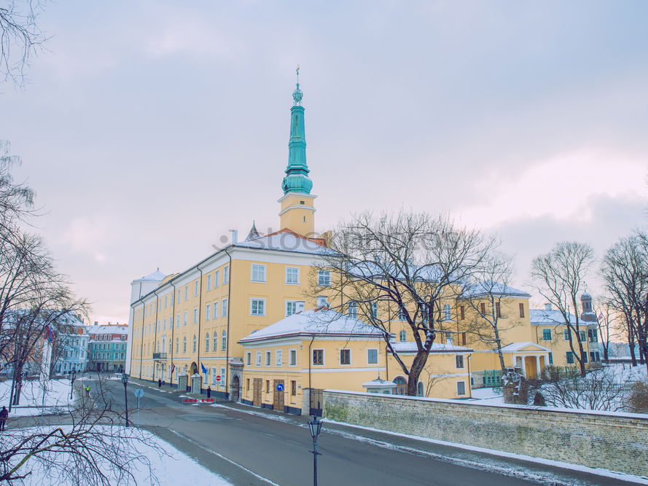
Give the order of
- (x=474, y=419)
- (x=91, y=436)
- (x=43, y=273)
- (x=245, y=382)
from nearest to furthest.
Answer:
(x=91, y=436)
(x=43, y=273)
(x=474, y=419)
(x=245, y=382)

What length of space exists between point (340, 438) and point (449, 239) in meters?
11.3

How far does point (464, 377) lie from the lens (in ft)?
124

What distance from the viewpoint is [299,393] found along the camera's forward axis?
93.0 ft

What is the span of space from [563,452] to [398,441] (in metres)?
6.47

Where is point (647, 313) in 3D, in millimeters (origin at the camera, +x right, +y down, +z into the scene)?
(12636, 2762, 18551)

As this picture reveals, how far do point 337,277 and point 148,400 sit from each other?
18.3 meters

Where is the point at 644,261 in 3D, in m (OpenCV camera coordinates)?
(21.23, 1.21, 31.46)

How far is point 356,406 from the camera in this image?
23.4 m

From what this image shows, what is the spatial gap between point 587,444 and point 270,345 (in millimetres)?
21685

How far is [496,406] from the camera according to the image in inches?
652

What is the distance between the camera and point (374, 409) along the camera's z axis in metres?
22.3

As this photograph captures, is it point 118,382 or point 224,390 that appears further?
point 118,382

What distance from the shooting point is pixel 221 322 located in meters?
41.8

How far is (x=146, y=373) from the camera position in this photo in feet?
223

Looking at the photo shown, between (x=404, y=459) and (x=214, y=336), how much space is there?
29771 millimetres

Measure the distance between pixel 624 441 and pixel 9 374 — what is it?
14960 mm

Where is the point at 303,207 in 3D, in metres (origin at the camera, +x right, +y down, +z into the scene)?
(-2.38, -4.18, 56.63)

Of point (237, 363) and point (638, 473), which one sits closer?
point (638, 473)

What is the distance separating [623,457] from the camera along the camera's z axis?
41.4 feet

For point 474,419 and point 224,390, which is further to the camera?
point 224,390

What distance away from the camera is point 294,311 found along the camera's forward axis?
41945mm

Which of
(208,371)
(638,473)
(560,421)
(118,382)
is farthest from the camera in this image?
(118,382)
